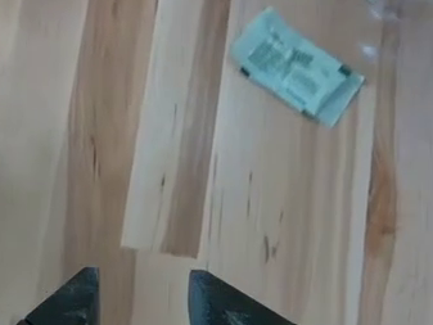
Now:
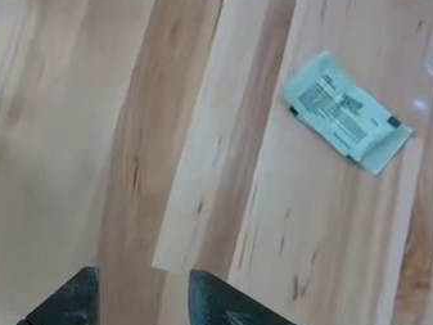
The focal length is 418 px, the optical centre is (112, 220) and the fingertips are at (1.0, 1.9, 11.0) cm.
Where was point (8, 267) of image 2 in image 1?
out of view
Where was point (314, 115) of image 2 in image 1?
[266, 73]
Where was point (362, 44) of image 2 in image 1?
out of view
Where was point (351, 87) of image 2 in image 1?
[299, 41]
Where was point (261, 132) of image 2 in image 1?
[215, 98]
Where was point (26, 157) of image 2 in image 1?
out of view
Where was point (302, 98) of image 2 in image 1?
[252, 58]
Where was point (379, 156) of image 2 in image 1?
[334, 106]
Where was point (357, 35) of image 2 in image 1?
out of view
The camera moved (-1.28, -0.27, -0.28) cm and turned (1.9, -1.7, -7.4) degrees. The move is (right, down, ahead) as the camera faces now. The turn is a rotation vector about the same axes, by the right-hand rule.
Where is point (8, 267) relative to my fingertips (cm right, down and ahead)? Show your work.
Same point in image 1: out of view, so can't triangulate
Depth ≈ 24.9 cm
Right of the camera = (x − centre x) × depth ÷ focal length = (8 − 112) × 24.9 ÷ 418 = -6.2 cm
Down from the camera = (y − centre y) × depth ÷ focal length = (267 − 220) × 24.9 ÷ 418 = 2.8 cm
Offset = (right, down, depth) − fingertips = (-6.2, 2.8, 24.9) − (1.0, 1.9, 11.0) = (-7.2, 0.9, 13.9) cm
Between the fingers? no
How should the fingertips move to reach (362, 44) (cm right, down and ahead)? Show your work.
Same point in image 1: out of view, so can't triangulate
Depth ≈ 25.0 cm
Right of the camera ≈ 15.2 cm
Down from the camera ≈ -10.7 cm
Offset = (right, down, depth) − fingertips = (15.2, -10.7, 25.0) − (1.0, 1.9, 11.0) = (14.2, -12.6, 14.0) cm
Between the fingers? no
